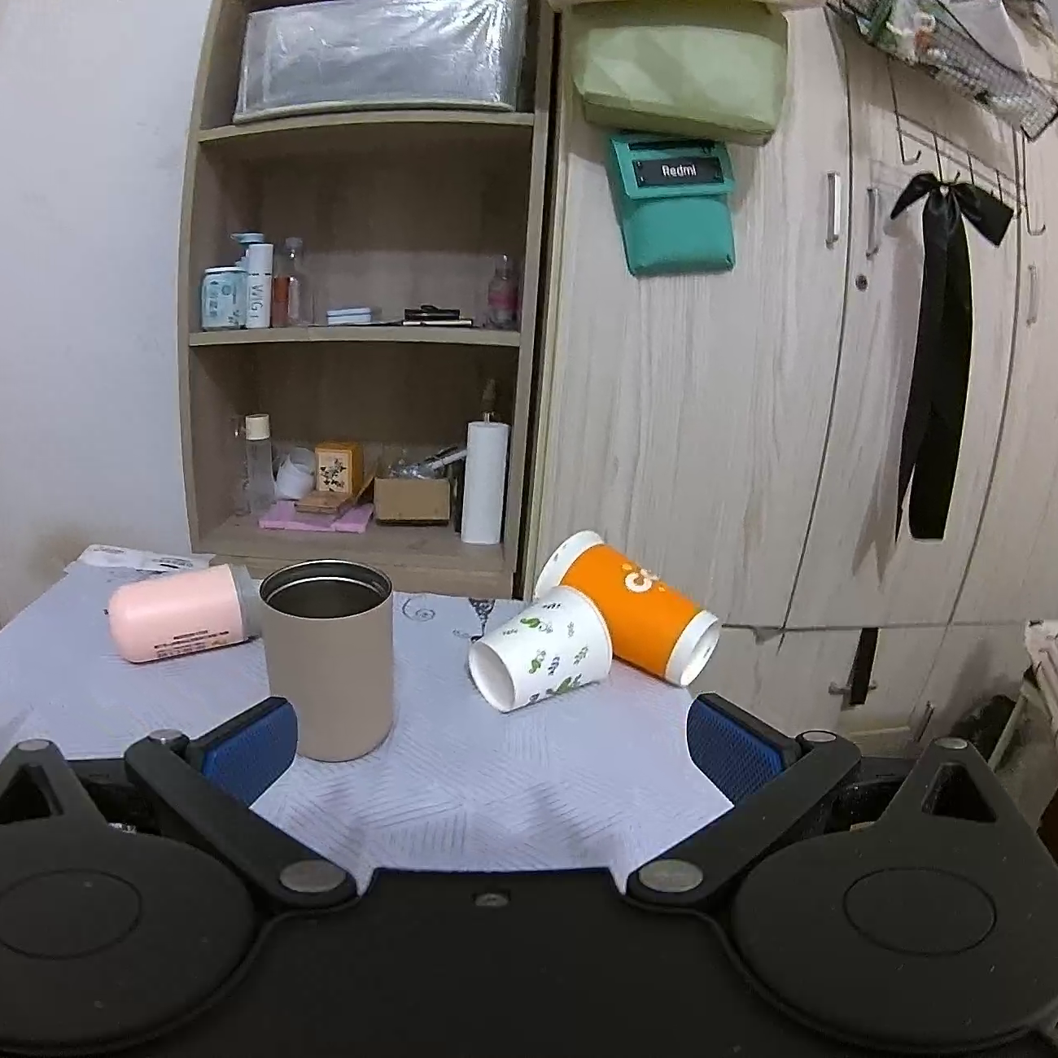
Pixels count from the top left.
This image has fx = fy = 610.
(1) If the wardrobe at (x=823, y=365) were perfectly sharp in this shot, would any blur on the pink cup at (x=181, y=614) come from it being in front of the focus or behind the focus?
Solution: in front of the focus
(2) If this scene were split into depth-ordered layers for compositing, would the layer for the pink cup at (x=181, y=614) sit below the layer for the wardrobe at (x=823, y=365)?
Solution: no
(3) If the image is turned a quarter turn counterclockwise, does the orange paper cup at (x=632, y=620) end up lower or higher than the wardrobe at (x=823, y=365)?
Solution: lower
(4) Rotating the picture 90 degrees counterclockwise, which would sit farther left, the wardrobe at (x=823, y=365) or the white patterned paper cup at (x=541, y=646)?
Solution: the wardrobe
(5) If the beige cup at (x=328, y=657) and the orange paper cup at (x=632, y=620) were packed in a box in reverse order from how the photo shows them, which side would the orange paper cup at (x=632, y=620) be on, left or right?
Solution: left
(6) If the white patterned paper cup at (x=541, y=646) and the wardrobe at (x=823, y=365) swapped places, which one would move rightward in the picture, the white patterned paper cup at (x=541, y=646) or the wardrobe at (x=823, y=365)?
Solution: the white patterned paper cup
